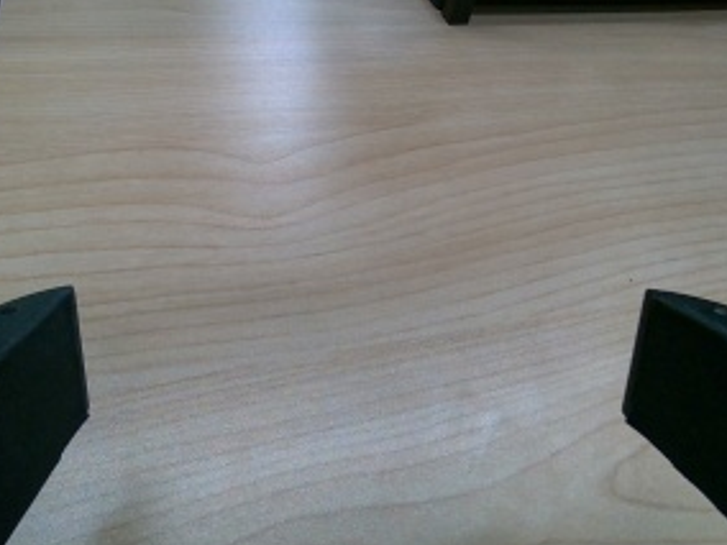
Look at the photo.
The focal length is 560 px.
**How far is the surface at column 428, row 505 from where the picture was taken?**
The surface at column 428, row 505 has a depth from the camera of 0.115 meters.

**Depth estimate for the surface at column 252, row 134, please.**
The z-distance from the camera to the surface at column 252, row 134 is 0.183 meters.

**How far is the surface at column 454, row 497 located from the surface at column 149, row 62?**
In the real scene, the surface at column 454, row 497 and the surface at column 149, row 62 are separated by 0.183 meters, point to point.

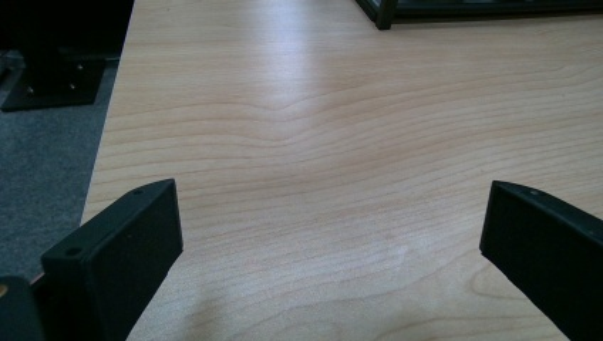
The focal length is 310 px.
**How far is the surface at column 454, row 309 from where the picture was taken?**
The surface at column 454, row 309 has a depth from the camera of 0.111 meters.

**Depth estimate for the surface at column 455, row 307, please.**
The z-distance from the camera to the surface at column 455, row 307 is 0.111 meters.

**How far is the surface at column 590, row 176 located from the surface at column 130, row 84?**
In the real scene, the surface at column 590, row 176 and the surface at column 130, row 84 are separated by 0.260 meters, point to point.

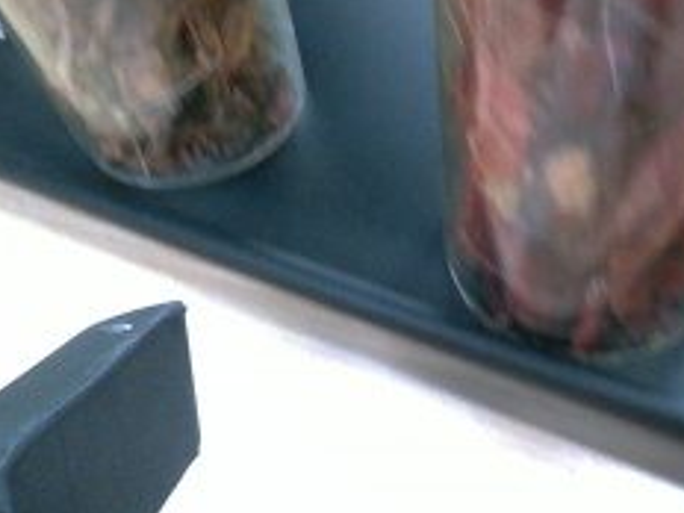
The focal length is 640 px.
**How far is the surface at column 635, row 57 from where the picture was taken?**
The surface at column 635, row 57 has a depth from the camera of 0.082 meters.

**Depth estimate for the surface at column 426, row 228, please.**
The z-distance from the camera to the surface at column 426, row 228 is 0.157 meters.

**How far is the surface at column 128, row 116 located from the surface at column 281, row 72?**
In the real scene, the surface at column 128, row 116 and the surface at column 281, row 72 are separated by 0.040 meters, point to point.

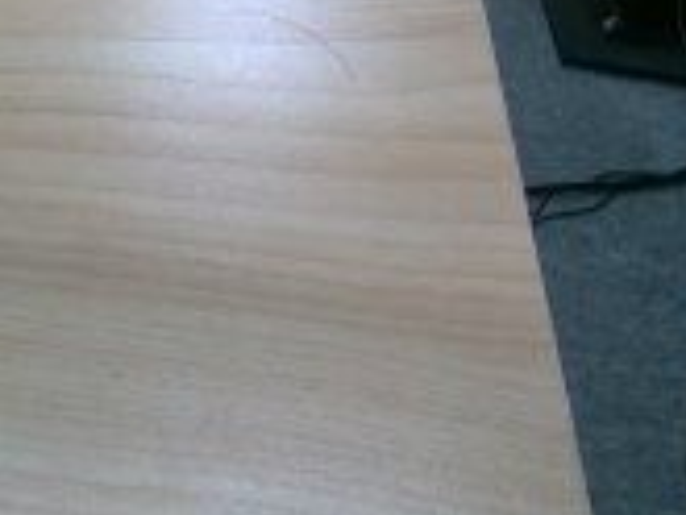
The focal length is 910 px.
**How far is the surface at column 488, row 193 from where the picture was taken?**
The surface at column 488, row 193 has a depth from the camera of 0.169 meters.

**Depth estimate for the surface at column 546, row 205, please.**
The z-distance from the camera to the surface at column 546, row 205 is 1.172 meters.

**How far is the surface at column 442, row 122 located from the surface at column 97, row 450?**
In the real scene, the surface at column 442, row 122 and the surface at column 97, row 450 are separated by 0.095 meters, point to point.

